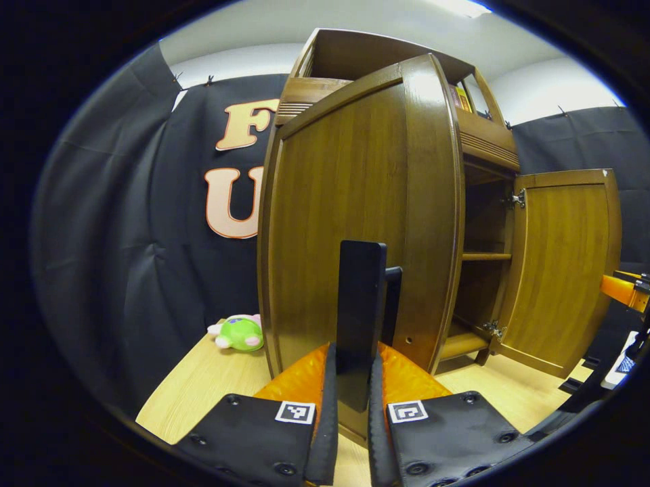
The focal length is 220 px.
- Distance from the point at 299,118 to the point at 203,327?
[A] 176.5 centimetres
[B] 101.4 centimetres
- [B] 101.4 centimetres
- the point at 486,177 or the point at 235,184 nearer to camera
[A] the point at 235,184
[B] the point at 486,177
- [B] the point at 486,177
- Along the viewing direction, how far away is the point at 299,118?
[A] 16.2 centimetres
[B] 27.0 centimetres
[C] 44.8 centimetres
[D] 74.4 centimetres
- [B] 27.0 centimetres
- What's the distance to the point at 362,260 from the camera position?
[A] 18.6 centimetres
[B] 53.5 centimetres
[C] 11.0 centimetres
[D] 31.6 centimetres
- [C] 11.0 centimetres
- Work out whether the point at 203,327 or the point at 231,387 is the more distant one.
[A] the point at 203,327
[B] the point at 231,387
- [A] the point at 203,327
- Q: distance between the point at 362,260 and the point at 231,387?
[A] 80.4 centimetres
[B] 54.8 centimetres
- [B] 54.8 centimetres
